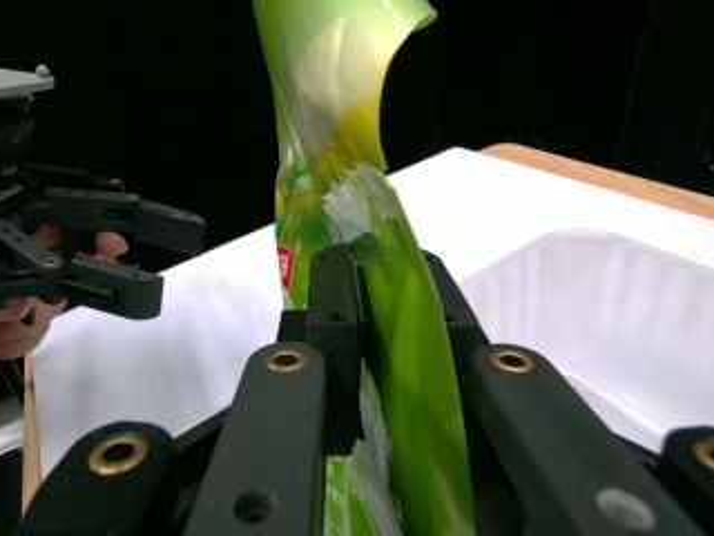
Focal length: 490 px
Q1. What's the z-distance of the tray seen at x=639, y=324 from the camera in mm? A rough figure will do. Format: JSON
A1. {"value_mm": 240}

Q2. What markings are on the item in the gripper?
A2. It has a printed green design with white and yellow areas and a small red label.

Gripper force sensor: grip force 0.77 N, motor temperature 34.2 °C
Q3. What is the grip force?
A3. 0.77 N

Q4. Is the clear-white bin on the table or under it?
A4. On

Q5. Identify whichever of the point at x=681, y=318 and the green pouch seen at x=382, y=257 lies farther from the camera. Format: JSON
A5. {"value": "point at x=681, y=318"}

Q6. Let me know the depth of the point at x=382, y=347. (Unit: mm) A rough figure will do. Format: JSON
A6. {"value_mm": 82}

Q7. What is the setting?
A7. A white tabletop against a dark background

